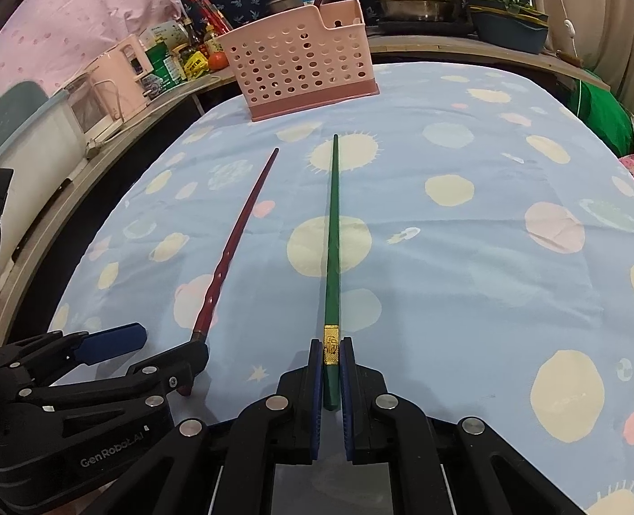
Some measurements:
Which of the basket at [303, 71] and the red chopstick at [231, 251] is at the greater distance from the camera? the basket
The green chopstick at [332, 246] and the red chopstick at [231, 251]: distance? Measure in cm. about 7.5 cm
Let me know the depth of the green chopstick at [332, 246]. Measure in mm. about 164 mm
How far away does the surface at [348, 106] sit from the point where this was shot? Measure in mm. about 306 mm
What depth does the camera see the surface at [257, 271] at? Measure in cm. about 17.4 cm
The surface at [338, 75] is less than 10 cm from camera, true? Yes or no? no
